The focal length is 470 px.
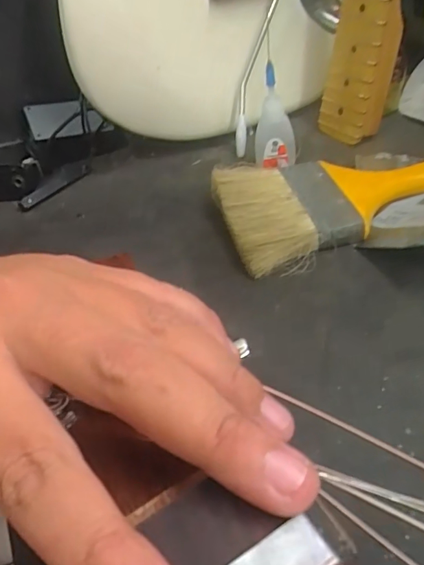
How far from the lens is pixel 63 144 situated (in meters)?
0.482

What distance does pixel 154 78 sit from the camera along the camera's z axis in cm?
46.1

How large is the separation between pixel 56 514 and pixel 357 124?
41.5 centimetres

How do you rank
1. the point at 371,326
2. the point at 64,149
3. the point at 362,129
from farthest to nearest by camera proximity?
1. the point at 64,149
2. the point at 362,129
3. the point at 371,326

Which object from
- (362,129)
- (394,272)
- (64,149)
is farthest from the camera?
(64,149)

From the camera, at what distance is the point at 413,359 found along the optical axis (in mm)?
253

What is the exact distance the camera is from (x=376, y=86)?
408mm

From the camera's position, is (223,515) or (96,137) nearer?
(223,515)

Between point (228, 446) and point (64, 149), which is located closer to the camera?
point (228, 446)

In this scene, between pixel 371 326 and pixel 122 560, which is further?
pixel 371 326

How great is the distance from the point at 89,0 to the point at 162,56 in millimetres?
73

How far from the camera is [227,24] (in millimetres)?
430

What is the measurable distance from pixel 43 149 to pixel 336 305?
0.340 m

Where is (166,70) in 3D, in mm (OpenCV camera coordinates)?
(-43, -199, 452)

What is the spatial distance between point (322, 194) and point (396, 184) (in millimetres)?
60

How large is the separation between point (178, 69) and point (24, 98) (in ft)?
0.521

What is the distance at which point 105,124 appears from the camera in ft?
1.588

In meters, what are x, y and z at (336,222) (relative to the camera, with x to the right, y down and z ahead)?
(0.087, -0.041, 0.324)

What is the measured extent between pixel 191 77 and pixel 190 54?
2.0cm

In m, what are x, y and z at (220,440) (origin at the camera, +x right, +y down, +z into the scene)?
(0.002, 0.035, 0.101)

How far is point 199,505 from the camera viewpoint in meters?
0.104

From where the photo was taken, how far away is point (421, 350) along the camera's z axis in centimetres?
25.8

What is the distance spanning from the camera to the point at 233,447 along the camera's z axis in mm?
100
